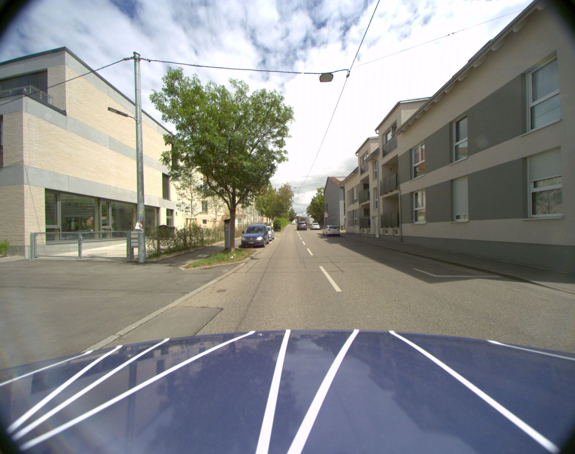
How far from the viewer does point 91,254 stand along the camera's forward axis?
452 inches

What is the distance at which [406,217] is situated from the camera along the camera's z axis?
14.2 metres

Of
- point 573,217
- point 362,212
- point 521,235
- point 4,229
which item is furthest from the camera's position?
point 362,212

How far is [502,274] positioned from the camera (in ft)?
21.1

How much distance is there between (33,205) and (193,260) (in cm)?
846

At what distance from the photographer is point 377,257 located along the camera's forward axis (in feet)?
34.8

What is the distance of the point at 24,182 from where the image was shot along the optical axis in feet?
32.0

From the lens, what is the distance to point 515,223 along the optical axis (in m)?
7.24

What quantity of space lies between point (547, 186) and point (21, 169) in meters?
21.5

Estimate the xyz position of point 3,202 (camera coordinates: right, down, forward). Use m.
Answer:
(-14.00, -1.34, 9.90)

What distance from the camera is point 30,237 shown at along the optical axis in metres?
9.94

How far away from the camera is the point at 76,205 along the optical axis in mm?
16396

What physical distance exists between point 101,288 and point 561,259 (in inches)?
529

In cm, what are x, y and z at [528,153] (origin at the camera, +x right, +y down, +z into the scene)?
(806, -252, 678)

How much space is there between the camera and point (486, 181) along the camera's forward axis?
27.2 feet

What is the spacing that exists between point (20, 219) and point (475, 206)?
21123 millimetres

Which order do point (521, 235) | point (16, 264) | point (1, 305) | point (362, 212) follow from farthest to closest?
point (362, 212) → point (16, 264) → point (521, 235) → point (1, 305)

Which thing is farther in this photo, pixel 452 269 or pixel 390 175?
pixel 390 175

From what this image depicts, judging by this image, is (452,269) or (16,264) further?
(16,264)

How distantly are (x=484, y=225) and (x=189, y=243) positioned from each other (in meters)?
14.5

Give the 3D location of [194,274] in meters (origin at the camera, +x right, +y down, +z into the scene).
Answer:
(-3.36, 1.61, 7.22)

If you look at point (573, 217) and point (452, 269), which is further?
point (452, 269)

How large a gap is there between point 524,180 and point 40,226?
21128 millimetres
